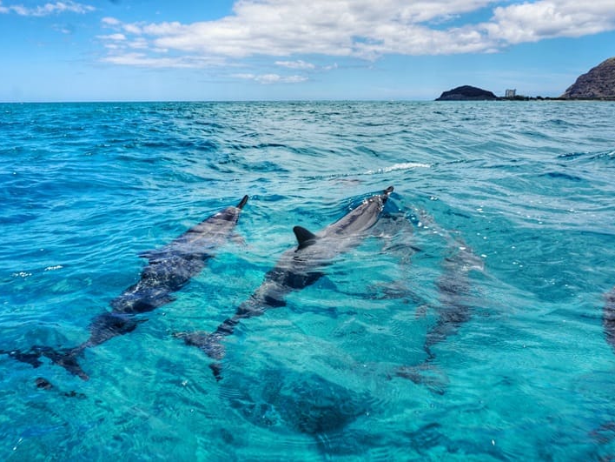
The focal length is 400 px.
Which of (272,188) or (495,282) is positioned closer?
(495,282)

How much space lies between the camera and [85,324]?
5929 mm

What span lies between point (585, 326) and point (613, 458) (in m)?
2.45

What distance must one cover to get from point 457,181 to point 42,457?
14.1 m

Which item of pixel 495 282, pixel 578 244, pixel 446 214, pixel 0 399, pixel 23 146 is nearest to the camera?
pixel 0 399

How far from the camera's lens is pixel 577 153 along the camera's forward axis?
20529 mm

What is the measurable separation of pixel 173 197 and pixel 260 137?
17.1 meters

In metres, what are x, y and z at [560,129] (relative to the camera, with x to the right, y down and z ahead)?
(21.82, -8.76, 34.63)

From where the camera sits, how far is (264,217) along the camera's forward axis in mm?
11427

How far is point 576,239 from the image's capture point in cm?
851

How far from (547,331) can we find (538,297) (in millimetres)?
1074

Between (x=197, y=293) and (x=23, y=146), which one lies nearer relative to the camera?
(x=197, y=293)

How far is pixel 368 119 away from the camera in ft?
158

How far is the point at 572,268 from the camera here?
7.30 metres

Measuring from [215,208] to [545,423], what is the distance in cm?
1028

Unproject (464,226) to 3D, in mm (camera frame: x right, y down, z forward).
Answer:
(3771, -105, 9630)

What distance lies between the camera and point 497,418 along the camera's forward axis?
3997 mm

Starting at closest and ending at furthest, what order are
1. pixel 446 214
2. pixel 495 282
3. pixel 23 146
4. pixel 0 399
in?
pixel 0 399, pixel 495 282, pixel 446 214, pixel 23 146

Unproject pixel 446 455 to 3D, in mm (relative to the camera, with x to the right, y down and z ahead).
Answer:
(1261, 2041, 3641)

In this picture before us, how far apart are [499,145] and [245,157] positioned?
15344 millimetres

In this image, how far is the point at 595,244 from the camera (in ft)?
27.3

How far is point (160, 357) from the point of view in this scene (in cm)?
511

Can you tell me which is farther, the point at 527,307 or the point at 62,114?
the point at 62,114
